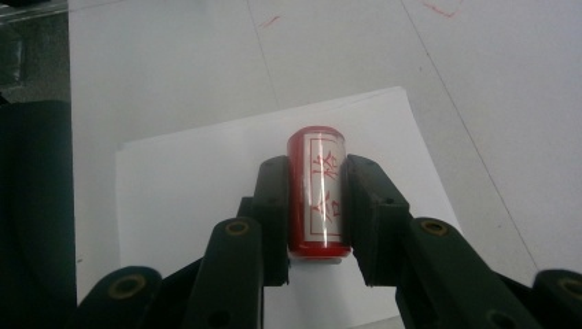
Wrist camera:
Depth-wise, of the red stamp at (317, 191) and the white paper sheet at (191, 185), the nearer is the red stamp.
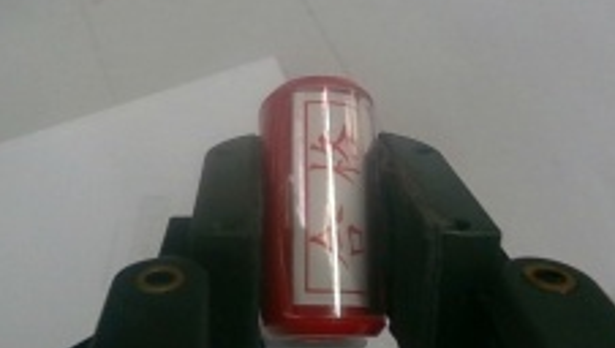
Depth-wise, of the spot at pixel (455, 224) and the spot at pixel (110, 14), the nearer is the spot at pixel (455, 224).
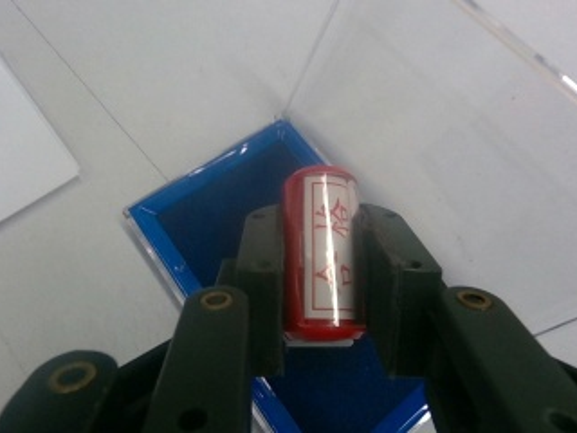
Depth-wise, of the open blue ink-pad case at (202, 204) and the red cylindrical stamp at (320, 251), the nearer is the red cylindrical stamp.
